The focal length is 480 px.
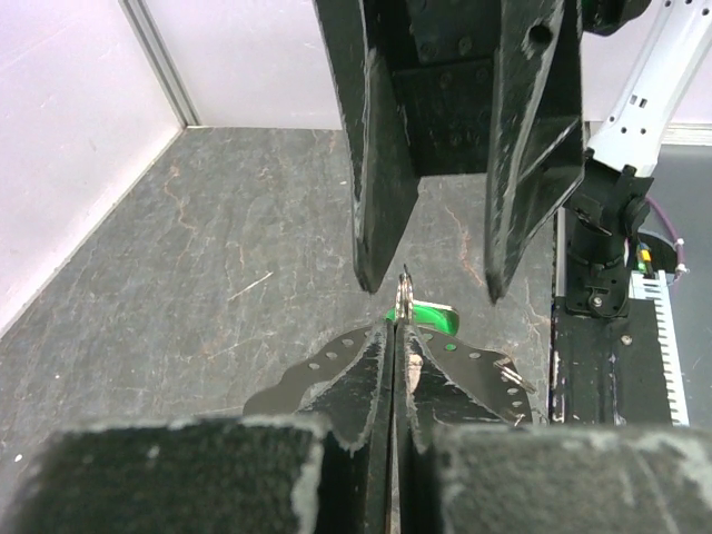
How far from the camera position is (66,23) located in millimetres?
762

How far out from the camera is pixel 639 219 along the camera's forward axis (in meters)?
0.484

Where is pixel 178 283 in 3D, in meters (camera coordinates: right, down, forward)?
(-0.244, 0.022, 0.690)

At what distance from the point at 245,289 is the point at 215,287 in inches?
1.75

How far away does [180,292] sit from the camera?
0.679m

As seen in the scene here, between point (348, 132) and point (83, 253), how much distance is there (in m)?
0.725

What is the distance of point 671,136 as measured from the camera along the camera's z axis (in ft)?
2.338

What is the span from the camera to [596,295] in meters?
0.538

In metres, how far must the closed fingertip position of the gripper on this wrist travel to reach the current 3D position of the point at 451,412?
0.071

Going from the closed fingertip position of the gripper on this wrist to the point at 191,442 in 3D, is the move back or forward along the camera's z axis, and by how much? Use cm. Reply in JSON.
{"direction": "back", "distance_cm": 11.5}

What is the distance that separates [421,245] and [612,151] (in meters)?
0.271

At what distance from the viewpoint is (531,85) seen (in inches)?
5.67

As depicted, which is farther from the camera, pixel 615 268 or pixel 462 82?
pixel 615 268

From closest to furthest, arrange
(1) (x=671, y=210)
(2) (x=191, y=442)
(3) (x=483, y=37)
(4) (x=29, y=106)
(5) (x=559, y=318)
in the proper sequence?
(2) (x=191, y=442) → (3) (x=483, y=37) → (5) (x=559, y=318) → (1) (x=671, y=210) → (4) (x=29, y=106)

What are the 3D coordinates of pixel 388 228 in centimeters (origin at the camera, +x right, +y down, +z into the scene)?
(1.3, -1.5, 18.3)

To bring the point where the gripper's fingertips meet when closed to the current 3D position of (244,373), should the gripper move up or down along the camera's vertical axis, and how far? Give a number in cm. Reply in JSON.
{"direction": "down", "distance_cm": 10.4}

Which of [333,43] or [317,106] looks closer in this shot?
[333,43]

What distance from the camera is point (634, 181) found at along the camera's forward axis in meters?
0.461

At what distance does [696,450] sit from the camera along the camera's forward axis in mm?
30

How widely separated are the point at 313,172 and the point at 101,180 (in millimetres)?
356

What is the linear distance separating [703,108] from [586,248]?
14.98 inches

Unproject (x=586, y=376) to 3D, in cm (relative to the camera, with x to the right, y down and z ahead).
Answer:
(24.5, 11.7, 48.8)

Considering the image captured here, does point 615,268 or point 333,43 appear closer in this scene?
point 333,43

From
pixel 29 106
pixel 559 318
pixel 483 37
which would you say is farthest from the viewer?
pixel 29 106

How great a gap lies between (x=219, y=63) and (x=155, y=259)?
404 millimetres

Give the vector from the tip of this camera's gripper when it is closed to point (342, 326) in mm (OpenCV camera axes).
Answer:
(-28, 53, 442)

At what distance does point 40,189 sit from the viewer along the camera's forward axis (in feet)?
2.457
